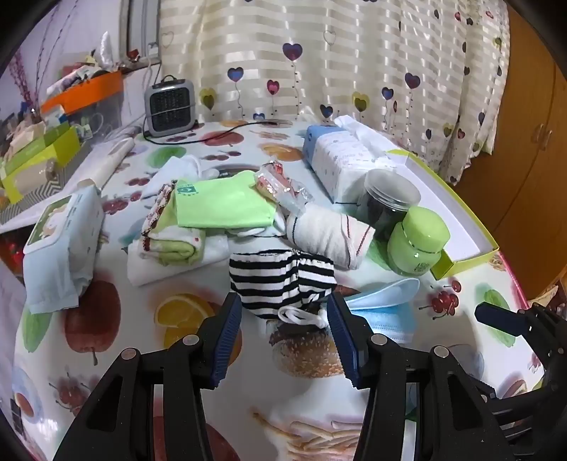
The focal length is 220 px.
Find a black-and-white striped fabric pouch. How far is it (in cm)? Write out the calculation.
Pixel: (270, 281)
Endpoints: (231, 288), (334, 278)
Size in the image = sqrt((334 - 231)^2 + (288 - 278)^2) = 103 px
True size ≈ 7.9 cm
Depth = focal length * true size / size in the image = 220 * 7.9 / 103 = 16.9 cm
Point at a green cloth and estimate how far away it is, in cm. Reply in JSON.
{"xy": [227, 202], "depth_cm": 18.4}
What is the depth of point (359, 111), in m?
0.643
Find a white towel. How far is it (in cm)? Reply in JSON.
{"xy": [142, 271], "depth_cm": 16.5}
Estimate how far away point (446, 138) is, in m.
0.712
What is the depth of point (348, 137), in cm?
26.9
